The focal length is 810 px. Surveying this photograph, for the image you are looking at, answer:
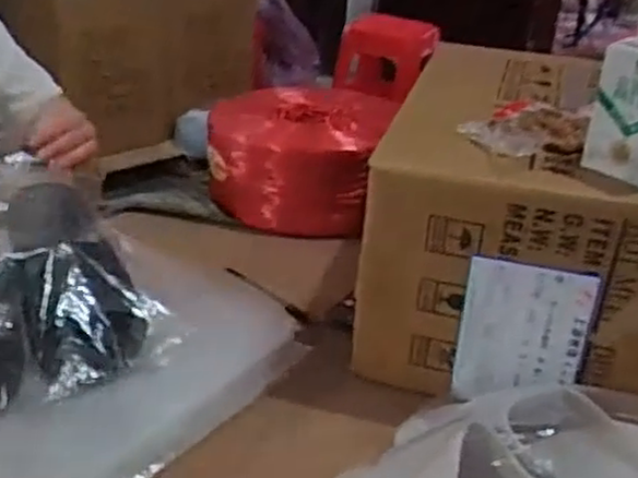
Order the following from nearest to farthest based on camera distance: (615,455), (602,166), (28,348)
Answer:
1. (615,455)
2. (602,166)
3. (28,348)

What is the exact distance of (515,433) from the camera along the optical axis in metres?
0.581

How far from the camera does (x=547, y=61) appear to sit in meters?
0.908

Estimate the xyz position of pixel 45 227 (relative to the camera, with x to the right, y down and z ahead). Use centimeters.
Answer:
(-28.0, -1.2, 83.2)

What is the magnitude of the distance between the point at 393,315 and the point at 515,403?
14.7 cm

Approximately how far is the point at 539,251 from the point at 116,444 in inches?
15.17

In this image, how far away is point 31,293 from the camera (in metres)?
0.747

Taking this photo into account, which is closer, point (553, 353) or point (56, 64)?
point (553, 353)

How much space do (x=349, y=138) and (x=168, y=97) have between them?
1372 mm

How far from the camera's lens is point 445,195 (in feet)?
2.185

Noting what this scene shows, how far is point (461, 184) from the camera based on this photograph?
2.150 feet

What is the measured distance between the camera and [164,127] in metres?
2.310

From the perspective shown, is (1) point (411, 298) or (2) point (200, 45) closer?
(1) point (411, 298)

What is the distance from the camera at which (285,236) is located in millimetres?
1007

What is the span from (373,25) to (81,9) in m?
0.820

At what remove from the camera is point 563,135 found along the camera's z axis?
0.672m

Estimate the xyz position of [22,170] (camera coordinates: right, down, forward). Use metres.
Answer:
(-0.330, -0.076, 0.904)

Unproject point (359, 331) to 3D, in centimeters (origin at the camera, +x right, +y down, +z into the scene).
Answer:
(3.8, 8.5, 74.7)

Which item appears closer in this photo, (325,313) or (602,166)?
(602,166)

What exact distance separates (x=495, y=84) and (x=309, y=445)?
404 mm

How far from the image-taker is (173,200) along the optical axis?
101.7 cm

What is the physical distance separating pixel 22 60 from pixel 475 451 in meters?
0.848

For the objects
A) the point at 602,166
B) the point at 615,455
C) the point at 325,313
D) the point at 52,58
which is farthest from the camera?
the point at 52,58
